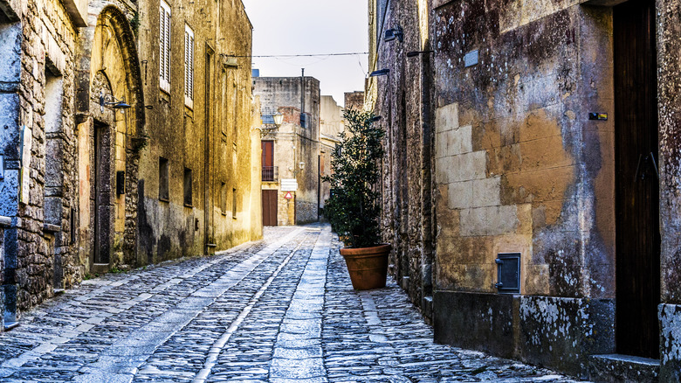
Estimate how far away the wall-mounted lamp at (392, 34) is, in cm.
1255.5
